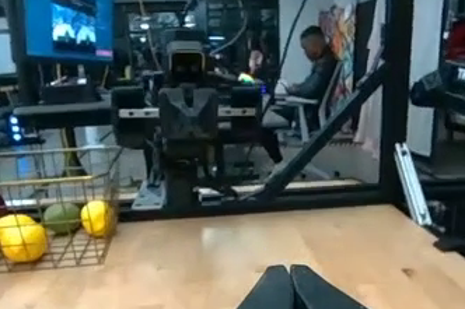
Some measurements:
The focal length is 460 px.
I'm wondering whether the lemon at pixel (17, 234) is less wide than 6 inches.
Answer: yep
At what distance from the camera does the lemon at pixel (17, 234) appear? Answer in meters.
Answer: 0.594 meters
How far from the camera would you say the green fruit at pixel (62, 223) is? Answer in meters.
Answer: 0.697 meters
